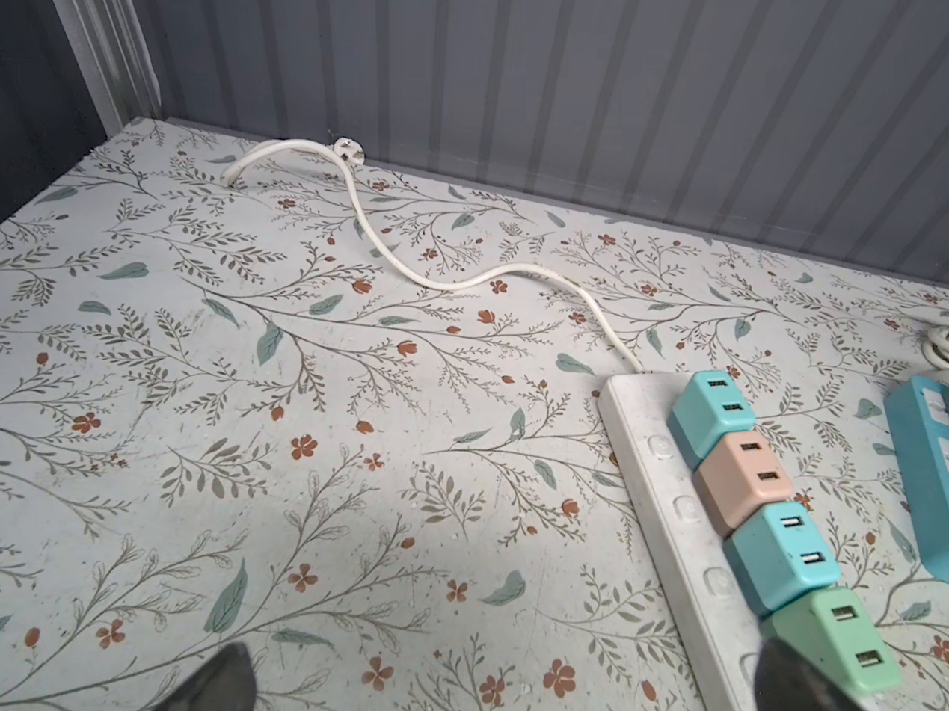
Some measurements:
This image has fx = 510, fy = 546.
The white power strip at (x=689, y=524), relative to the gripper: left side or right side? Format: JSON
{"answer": "right"}
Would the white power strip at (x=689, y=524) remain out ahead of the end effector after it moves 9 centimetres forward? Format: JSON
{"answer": true}
